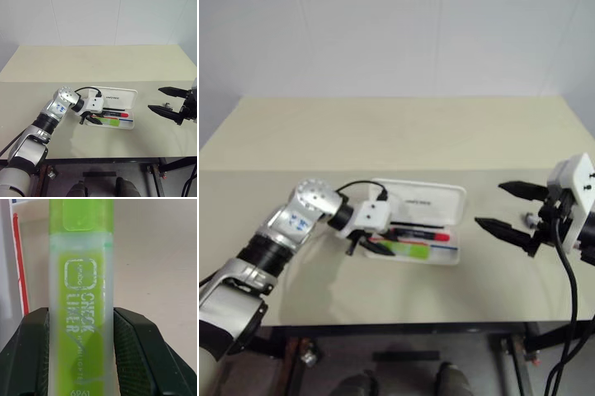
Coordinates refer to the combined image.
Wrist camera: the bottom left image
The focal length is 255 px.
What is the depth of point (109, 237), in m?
0.096
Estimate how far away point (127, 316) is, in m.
0.086
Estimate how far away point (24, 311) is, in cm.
10.8
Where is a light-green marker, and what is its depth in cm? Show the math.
Location: (81, 241)
Edges: (49, 295), (112, 295)
Apparent size = 112 - 49 = 63 px
Real size ≈ 2.3 cm
Depth = focal length × real size / apparent size = 255 × 2.3 / 63 = 9.3 cm
